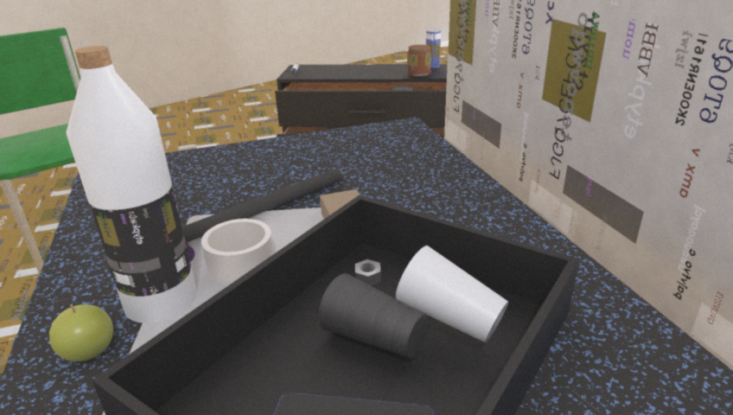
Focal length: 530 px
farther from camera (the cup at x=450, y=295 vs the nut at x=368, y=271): the nut
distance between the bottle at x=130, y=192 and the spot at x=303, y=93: 1.283 m
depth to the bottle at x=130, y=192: 0.553 m
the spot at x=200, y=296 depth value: 0.675 m
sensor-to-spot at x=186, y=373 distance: 0.537 m
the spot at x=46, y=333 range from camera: 0.626 m
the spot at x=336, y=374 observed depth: 0.548 m
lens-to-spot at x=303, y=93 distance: 1.782 m
